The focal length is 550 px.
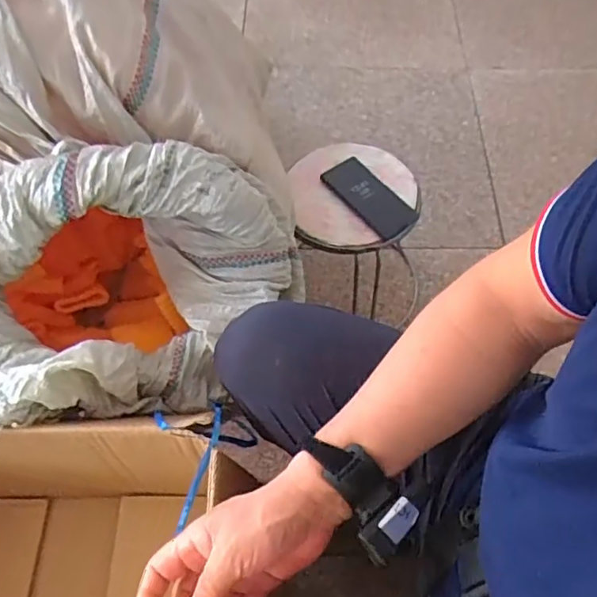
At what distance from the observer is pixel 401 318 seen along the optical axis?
109.2 cm

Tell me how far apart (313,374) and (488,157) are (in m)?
1.035

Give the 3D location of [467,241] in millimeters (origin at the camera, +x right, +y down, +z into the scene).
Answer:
(376, -124, 1204)

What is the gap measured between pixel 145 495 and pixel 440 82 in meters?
1.460

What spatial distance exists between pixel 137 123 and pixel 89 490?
45.6 cm

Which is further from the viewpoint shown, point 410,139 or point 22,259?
point 410,139

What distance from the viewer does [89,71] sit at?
2.196ft

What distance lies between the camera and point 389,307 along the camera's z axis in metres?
1.106

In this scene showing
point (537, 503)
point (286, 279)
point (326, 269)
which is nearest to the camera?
point (537, 503)

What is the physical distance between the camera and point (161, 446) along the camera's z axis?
22.34 inches

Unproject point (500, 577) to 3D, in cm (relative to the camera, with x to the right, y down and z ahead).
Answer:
(13.2, 18.2, 33.7)

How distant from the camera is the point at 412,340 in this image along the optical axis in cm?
43.0

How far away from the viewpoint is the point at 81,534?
0.697 meters

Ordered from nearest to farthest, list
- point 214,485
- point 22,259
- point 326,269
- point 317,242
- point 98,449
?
point 214,485
point 98,449
point 22,259
point 317,242
point 326,269

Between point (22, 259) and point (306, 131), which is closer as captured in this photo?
point (22, 259)

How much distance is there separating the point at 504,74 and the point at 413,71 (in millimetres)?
299

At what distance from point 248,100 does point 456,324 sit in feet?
1.745

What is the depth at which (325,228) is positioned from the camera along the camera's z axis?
34.79 inches

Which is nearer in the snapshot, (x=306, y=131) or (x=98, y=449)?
(x=98, y=449)

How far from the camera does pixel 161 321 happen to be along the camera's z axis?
2.586 feet

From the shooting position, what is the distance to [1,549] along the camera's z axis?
69.2 centimetres

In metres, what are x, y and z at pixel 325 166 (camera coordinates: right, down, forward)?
(0.049, -0.218, 0.944)

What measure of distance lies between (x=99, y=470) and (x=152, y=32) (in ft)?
1.746
